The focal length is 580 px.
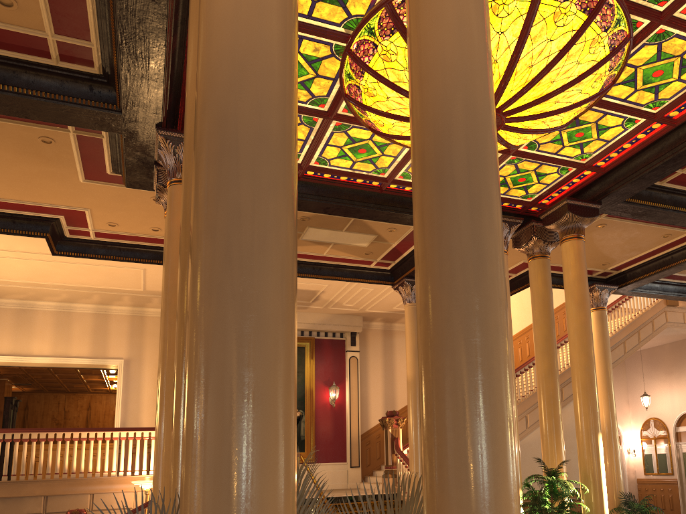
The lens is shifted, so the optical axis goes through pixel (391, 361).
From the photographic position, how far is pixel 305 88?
6.34m

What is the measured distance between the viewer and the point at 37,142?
721cm

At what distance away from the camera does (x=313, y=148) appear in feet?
24.5

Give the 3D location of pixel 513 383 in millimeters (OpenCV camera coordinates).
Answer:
(1895, 351, 8831)

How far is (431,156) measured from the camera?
2.22 m

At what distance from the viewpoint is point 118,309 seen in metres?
14.7

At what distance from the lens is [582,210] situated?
8.69m

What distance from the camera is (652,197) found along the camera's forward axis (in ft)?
29.7

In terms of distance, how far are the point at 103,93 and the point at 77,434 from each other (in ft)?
21.4

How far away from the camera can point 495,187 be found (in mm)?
2236

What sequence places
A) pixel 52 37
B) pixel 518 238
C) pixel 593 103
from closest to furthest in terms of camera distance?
pixel 52 37
pixel 593 103
pixel 518 238

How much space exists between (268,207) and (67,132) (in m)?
6.66

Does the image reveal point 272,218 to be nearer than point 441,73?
Yes

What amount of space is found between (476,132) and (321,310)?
13.8 m

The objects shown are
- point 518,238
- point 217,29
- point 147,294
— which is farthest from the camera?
point 147,294

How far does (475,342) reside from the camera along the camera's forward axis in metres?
2.06

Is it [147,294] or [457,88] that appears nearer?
[457,88]

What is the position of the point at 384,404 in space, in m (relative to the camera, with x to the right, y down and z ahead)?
(-0.12, 1.28, 17.00)

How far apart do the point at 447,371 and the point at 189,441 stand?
887 millimetres

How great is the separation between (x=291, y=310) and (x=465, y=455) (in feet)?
2.51

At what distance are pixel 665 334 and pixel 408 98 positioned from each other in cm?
1458

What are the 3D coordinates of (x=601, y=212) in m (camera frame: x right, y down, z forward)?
(3.31, -2.33, 9.16)

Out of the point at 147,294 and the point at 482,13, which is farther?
the point at 147,294
